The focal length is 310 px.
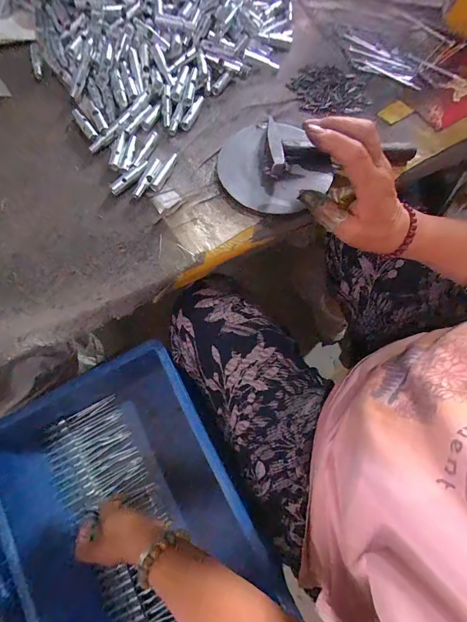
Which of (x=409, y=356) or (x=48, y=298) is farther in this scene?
(x=409, y=356)

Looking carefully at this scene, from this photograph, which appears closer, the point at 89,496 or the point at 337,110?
the point at 337,110

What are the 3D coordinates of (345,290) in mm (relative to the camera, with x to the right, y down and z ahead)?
(191, -35, 520)

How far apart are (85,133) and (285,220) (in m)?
0.25

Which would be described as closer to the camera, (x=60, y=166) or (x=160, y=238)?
(x=160, y=238)

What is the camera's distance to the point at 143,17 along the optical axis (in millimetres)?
385

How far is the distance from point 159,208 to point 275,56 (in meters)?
0.28

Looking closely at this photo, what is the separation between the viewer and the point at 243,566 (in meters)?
0.47

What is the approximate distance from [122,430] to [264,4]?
0.69 meters

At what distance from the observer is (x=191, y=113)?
35.6 cm

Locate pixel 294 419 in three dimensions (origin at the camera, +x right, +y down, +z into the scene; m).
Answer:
(0.078, 0.138, 0.391)

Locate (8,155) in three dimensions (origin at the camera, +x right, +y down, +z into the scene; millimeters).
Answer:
(-259, -179, 352)

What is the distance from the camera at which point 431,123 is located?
0.41 metres

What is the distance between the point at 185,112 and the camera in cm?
36.3

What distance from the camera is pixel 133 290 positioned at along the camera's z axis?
297 millimetres

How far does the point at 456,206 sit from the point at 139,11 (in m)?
0.86

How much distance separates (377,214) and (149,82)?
0.31 meters

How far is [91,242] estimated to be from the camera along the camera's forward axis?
0.31 metres

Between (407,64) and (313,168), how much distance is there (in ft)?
0.89

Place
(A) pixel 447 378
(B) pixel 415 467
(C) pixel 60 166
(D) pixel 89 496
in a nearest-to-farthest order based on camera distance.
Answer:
1. (B) pixel 415 467
2. (A) pixel 447 378
3. (C) pixel 60 166
4. (D) pixel 89 496

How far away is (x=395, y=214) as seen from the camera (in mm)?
325

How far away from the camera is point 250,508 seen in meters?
0.40

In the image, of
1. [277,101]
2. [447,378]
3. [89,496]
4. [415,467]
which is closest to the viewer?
[415,467]
